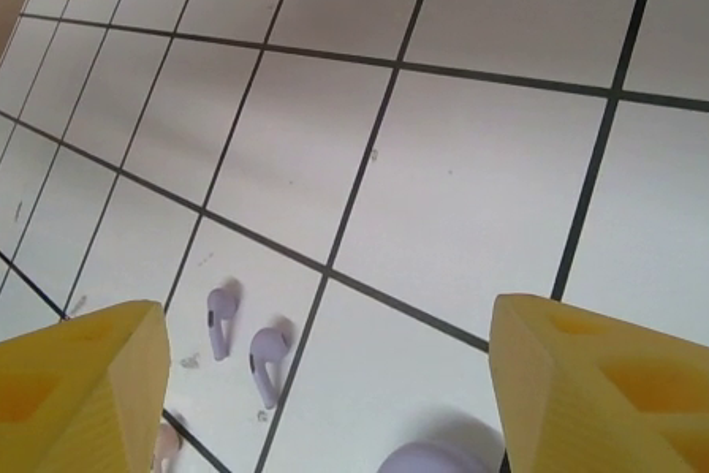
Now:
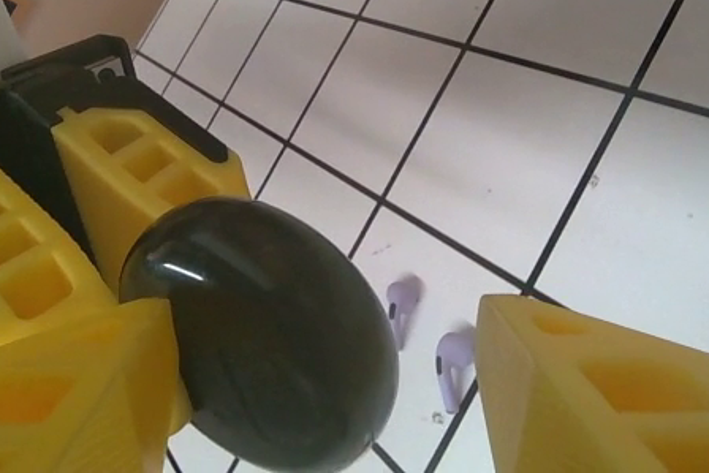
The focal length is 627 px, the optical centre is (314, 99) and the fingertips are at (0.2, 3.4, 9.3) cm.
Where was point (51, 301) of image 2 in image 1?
out of view
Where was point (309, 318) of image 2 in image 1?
out of view
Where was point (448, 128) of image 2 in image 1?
[257, 127]
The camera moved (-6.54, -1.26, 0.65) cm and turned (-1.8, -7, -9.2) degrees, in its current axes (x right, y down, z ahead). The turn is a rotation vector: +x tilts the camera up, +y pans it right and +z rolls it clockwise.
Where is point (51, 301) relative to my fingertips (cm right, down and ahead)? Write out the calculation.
In image 1: out of view, so can't triangulate
Depth by eye: about 10.5 cm
Right of the camera = (x - centre x) * depth / focal length = (51 - 314) * 10.5 / 627 = -4.4 cm
Down from the camera = (y - centre y) * depth / focal length = (301 - 99) * 10.5 / 627 = 3.4 cm
From the fingertips = (right, down, depth) - fingertips = (-4.4, 3.4, 10.5) - (0.2, 3.4, 9.3) = (-4.6, 0.0, 1.2) cm
Between the fingers? maybe
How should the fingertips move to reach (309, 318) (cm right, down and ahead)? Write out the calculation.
In image 1: out of view, so can't triangulate
Depth by eye: about 8.3 cm
Right of the camera = (x - centre x) * depth / focal length = (309 - 314) * 8.3 / 627 = -0.1 cm
Down from the camera = (y - centre y) * depth / focal length = (318 - 99) * 8.3 / 627 = 2.9 cm
From the fingertips = (right, down, depth) - fingertips = (-0.1, 2.9, 8.3) - (0.2, 3.4, 9.3) = (-0.3, -0.5, -1.0) cm
Between the fingers? yes
